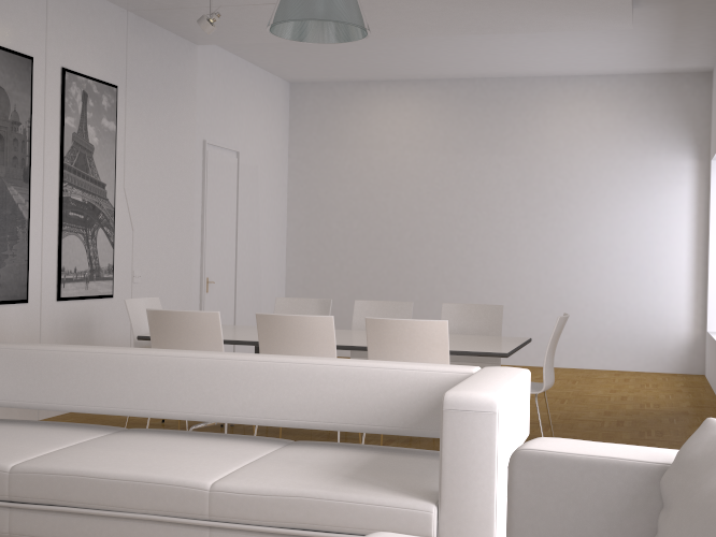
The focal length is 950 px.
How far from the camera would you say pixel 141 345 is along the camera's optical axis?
22.2ft

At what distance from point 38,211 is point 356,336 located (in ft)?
8.43

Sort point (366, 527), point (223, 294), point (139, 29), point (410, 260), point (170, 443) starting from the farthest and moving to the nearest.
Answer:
point (410, 260) > point (223, 294) > point (139, 29) > point (170, 443) > point (366, 527)

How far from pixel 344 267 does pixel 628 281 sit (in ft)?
11.5

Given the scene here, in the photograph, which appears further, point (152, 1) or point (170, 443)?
point (152, 1)

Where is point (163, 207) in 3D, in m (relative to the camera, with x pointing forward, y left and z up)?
(8.90, 1.79, 0.56)

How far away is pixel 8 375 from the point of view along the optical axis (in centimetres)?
406

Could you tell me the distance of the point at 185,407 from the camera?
381 cm

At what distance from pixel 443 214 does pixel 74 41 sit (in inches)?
216

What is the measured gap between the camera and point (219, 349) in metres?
5.68

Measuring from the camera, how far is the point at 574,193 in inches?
444

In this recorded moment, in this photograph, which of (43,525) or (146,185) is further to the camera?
(146,185)

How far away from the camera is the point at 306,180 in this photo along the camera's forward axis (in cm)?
1227

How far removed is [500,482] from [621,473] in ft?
2.88

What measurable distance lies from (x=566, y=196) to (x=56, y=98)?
6258 millimetres

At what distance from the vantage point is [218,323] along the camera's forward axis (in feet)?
18.5

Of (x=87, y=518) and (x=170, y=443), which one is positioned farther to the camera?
(x=170, y=443)

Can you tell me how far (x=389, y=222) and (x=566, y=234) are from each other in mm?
2190

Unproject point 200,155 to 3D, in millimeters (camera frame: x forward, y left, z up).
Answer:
(9947, 1629, 1176)

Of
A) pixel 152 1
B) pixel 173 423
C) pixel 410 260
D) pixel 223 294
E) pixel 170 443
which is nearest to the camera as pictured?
pixel 170 443

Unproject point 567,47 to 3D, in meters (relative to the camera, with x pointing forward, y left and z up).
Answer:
(9.84, -2.18, 2.30)

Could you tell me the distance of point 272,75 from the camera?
463 inches

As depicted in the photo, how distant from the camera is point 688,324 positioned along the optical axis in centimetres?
1091
